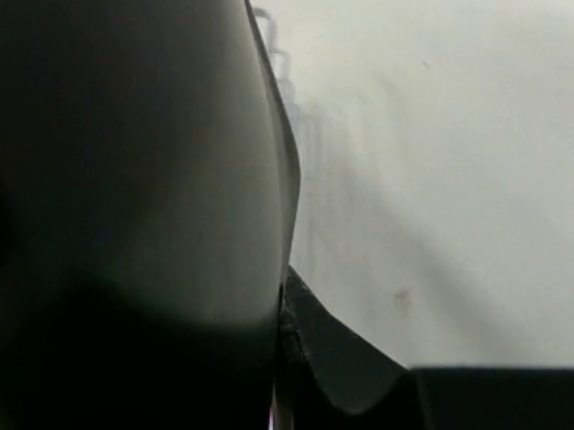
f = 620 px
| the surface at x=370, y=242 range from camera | 17.6 inches |
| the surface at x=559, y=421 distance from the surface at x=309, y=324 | 2.7 inches |
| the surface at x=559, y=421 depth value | 1.3 inches |
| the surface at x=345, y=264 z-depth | 17.6 inches |
